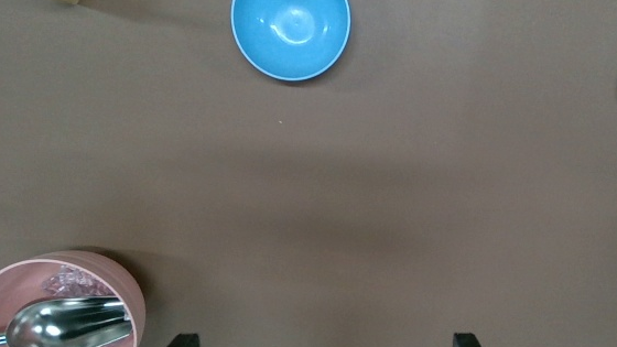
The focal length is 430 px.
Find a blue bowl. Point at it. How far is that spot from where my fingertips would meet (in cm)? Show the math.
Where the fingertips would meet: at (328, 342), depth ≈ 16.4 cm
Blue bowl: at (291, 17), depth ≈ 51.3 cm
Forward = object depth - fingertip depth = 51.3 - 16.4 = 34.9 cm
Right of the fingertips ≈ -6.6 cm
Down from the fingertips ≈ -26.0 cm
Distance = √(forward² + right² + down²) = √(34.9² + (-6.6)² + (-26.0)²) = 44.0 cm
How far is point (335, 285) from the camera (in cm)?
62.3
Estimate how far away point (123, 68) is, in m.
0.539
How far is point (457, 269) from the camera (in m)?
0.619
